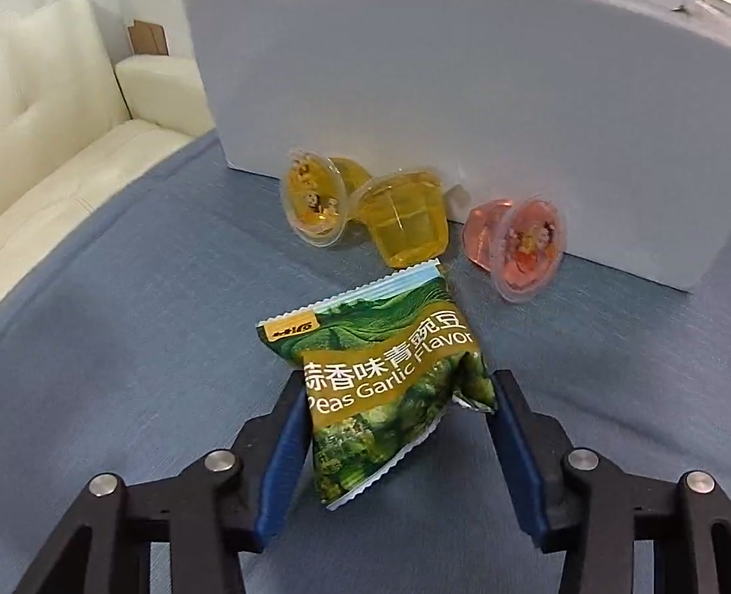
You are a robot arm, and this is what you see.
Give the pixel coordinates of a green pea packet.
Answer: [386, 389]
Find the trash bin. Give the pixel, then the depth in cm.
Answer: Not found
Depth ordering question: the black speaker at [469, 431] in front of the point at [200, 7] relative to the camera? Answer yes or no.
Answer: Not in this picture
